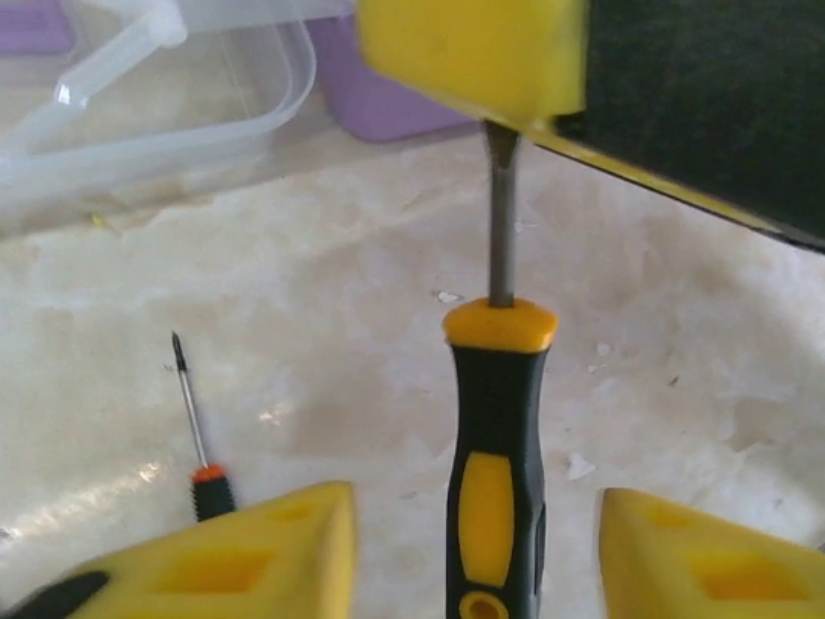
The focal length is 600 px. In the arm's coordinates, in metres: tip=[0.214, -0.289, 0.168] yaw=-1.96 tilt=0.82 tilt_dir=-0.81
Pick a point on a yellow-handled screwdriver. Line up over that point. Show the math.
Yellow-handled screwdriver: pixel (495, 492)
Going straight down, the gripper lands at: (479, 516)
Gap right in the picture ≈ 0.001 m
Gap up in the picture ≈ 0.004 m
Picture right, in the arm's axes = (cos(yaw), sin(yaw)) = (cos(-1.96), sin(-1.96)) = (-0.379, -0.925)
Picture up, in the arm's axes = (-sin(yaw), cos(yaw)) = (0.925, -0.379)
Move = gap right * picture right + gap up * picture up = 0.001 * (-0.379, -0.925) + 0.004 * (0.925, -0.379) = (0.003, -0.002) m
Target = tip + move = (0.214, -0.289) + (0.003, -0.002) = (0.217, -0.291) m
Length of the move = sqrt(0.003^2 + (-0.002)^2) = 0.004 m
Already lined up (within 0.02 m)? 0.004 < 0.02, so yes
